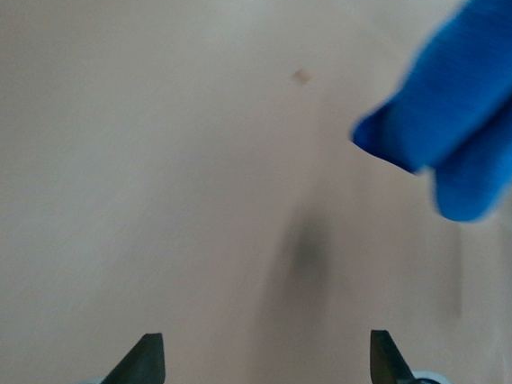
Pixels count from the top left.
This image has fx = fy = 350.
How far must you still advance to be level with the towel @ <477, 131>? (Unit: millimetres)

Close to 119 millimetres.

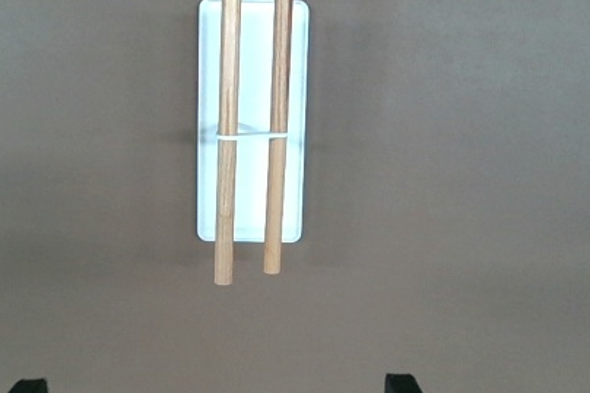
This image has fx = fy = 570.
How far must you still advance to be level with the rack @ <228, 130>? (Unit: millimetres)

Close to 281 millimetres.

